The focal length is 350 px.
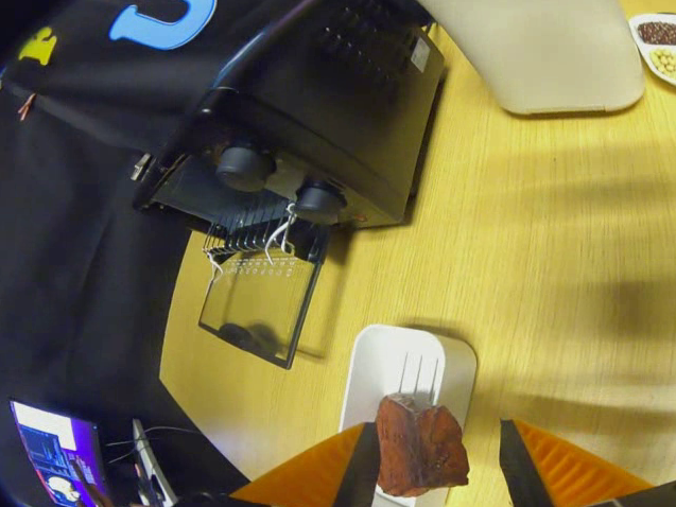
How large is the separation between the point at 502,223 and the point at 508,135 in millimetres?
93

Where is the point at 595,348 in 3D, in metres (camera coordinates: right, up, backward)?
(0.141, -0.060, -0.147)

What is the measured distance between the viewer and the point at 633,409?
0.12m

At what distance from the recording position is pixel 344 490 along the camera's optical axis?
3.22 inches

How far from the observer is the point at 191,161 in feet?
0.76

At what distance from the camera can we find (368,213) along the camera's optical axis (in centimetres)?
26.9

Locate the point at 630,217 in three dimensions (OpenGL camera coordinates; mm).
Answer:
(171, 31, -153)

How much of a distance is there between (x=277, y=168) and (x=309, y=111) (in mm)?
46

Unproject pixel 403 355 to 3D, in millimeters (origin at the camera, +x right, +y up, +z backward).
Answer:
(43, -80, -224)

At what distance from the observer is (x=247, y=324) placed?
1.330 feet

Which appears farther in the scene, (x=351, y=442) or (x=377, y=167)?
(x=377, y=167)

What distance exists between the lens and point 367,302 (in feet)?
0.94

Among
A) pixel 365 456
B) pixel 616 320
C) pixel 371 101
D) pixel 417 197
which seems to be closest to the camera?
pixel 365 456

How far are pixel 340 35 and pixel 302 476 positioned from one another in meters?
0.30

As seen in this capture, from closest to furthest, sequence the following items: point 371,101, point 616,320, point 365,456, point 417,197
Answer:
point 365,456 < point 616,320 < point 371,101 < point 417,197

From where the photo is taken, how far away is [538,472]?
7.5cm

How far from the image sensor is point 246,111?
0.18 metres

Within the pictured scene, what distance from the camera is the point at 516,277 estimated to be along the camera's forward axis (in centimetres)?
19.9

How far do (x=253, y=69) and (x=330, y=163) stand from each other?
0.299 feet

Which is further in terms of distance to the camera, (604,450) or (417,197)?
(417,197)

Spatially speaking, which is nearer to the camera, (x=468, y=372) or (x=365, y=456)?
(x=365, y=456)

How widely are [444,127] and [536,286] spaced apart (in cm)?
19.7

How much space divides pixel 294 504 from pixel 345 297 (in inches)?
9.41
